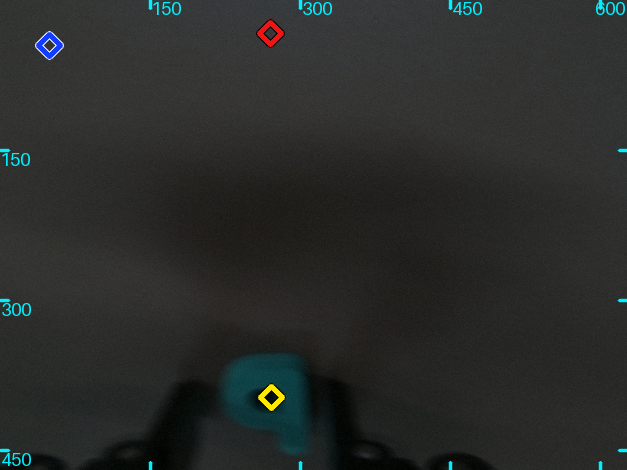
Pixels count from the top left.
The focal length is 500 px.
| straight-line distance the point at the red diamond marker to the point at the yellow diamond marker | 0.11 metres |
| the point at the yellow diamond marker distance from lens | 0.15 metres |
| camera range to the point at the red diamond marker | 0.13 metres |
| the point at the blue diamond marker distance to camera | 0.13 metres |
